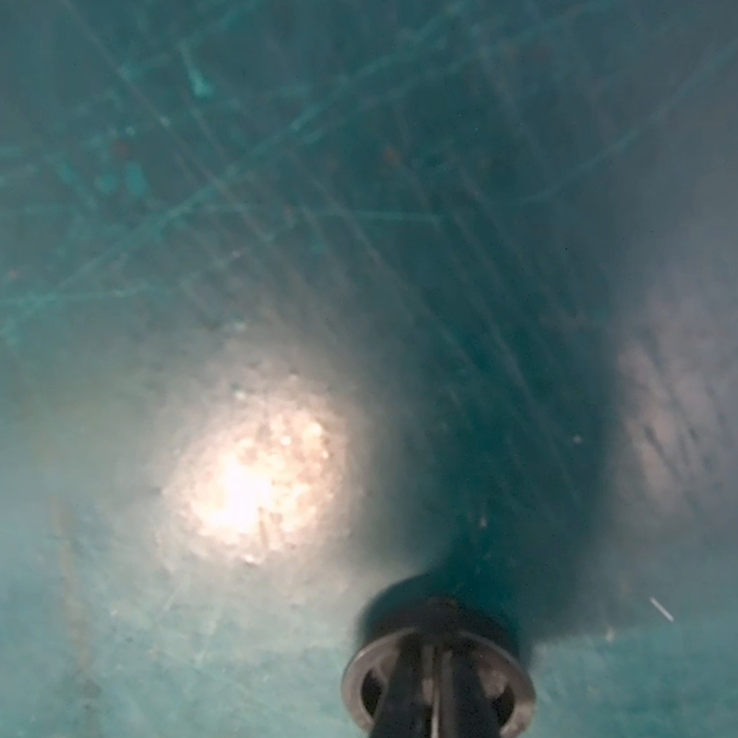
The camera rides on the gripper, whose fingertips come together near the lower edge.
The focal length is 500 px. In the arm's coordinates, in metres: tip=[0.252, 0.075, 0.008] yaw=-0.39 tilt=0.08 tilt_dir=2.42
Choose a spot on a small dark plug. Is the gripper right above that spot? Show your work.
Small dark plug: pixel (514, 691)
Going straight down, the gripper lands at: (420, 668)
Gap right in the image ≈ 0.018 m
Gap up in the image ≈ 0.002 m
Image right, in the arm's axes = (cos(yaw), sin(yaw)) = (cos(-0.39), sin(-0.39)) = (0.925, -0.380)
Image up, in the arm's axes = (-sin(yaw), cos(yaw)) = (0.380, 0.925)
Move = gap right × image right + gap up × image up = 0.018 × (0.925, -0.380) + 0.002 × (0.380, 0.925) = (0.017, -0.005) m
Goal = tip + move = (0.252, 0.075) + (0.017, -0.005) = (0.269, 0.070) m
Length of the move = √(0.017² + (-0.005)²) = 0.018 m
Lined up (within 0.02 m)? 0.018 < 0.02, so yes
